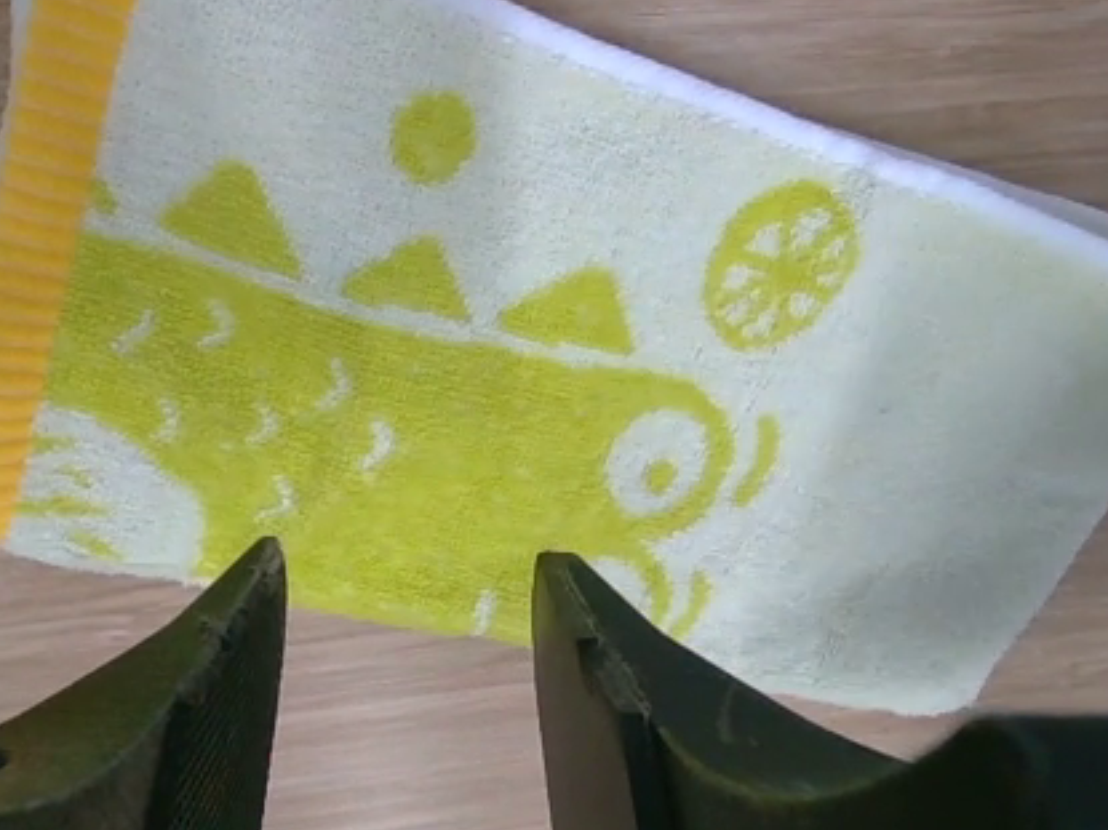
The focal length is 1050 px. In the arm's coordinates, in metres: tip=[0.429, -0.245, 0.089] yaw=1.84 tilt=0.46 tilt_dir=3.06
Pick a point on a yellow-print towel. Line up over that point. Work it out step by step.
Yellow-print towel: pixel (375, 270)
Where the gripper would land: (370, 409)
Offset right in the picture: about 0.001 m
Offset up in the picture: about 0.028 m
Picture right, in the arm's axes = (cos(yaw), sin(yaw)) = (cos(1.84), sin(1.84)) = (-0.266, 0.964)
Picture up, in the arm's axes = (-sin(yaw), cos(yaw)) = (-0.964, -0.266)
Move = offset right * picture right + offset up * picture up = 0.001 * (-0.266, 0.964) + 0.028 * (-0.964, -0.266) = (-0.027, -0.006) m
New position = tip + move = (0.429, -0.245) + (-0.027, -0.006) = (0.402, -0.251) m
Length of the move = sqrt((-0.027)^2 + (-0.006)^2) = 0.028 m
Lined up before the move (within 0.02 m)? 0.028 >= 0.02, so no
